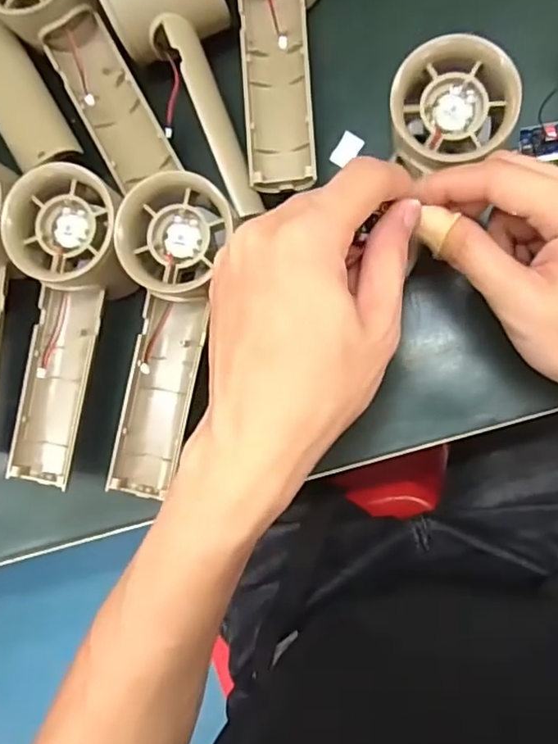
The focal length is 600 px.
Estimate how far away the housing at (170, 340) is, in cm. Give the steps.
Opposite edges: (185, 170), (109, 490)
Actual size ≈ 16.6 cm
Apparent size = √((185 − 109)² + (490 − 170)²) = 329 px
Depth = focal length × actual size ÷ apparent size = 600 × 16.6 ÷ 329 = 30.3 cm
